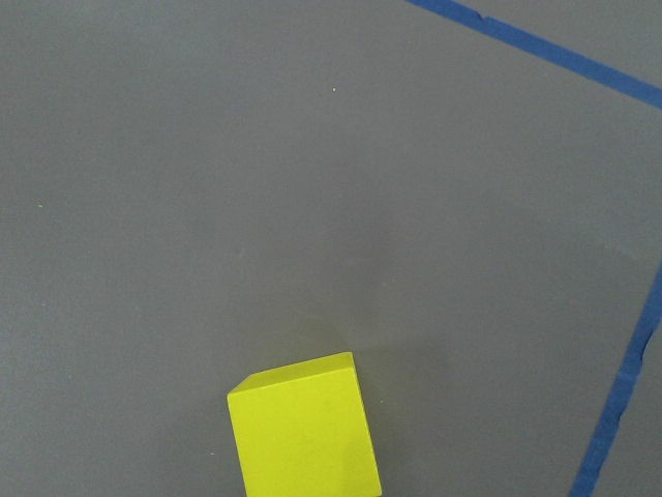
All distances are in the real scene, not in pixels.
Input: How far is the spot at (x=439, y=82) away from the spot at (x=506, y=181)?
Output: 0.061 meters.
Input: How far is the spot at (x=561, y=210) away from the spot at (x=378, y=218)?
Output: 0.091 meters.
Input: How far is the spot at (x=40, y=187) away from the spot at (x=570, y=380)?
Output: 0.281 meters.
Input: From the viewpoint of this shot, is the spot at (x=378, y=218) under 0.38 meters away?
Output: Yes.
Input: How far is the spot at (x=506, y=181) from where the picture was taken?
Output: 0.240 meters.
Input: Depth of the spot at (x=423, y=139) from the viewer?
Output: 0.242 meters.
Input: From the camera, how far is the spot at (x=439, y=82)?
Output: 0.244 meters.
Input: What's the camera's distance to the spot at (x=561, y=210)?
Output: 0.238 meters.
